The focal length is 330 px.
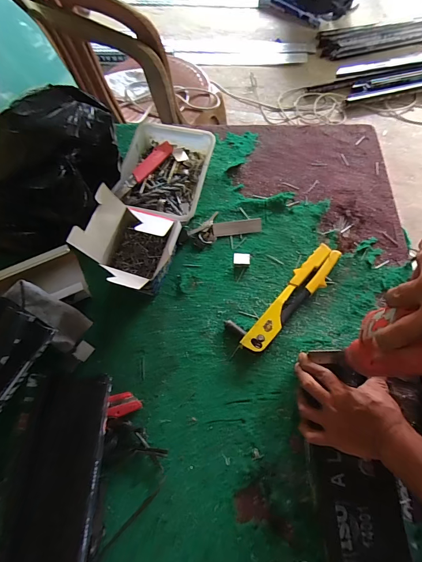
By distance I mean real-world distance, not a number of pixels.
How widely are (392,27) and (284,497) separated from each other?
2378 millimetres

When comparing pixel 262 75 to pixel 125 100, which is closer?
pixel 125 100

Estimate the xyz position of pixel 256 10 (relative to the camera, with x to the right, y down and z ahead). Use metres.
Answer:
(0.280, -1.686, 2.071)

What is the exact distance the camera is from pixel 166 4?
2.040 metres

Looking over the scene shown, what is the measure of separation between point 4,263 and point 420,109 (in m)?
1.971

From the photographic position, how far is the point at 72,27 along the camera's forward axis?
2.181 ft

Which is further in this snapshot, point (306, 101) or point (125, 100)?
point (306, 101)

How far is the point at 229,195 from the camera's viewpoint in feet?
2.259

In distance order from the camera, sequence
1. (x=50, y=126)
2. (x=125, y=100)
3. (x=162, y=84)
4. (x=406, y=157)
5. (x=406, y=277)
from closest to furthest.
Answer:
(x=50, y=126), (x=406, y=277), (x=162, y=84), (x=125, y=100), (x=406, y=157)

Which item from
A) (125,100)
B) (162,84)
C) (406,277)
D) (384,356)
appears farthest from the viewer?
(125,100)

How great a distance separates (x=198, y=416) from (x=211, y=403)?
0.096 feet

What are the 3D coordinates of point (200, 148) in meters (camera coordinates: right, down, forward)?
(-0.023, -0.283, 0.708)

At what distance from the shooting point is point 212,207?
68.0 centimetres

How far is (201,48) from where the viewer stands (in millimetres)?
1910

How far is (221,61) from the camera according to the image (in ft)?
6.029

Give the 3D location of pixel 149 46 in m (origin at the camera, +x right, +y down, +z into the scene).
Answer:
(-0.129, -0.485, 0.681)

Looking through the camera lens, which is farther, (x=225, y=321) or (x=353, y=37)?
(x=353, y=37)

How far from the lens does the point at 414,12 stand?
6.979ft

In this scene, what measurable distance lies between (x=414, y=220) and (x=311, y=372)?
49.24 inches

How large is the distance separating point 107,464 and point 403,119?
76.61 inches

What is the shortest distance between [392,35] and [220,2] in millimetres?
1054

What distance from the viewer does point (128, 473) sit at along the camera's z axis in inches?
19.26

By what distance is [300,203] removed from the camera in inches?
26.59
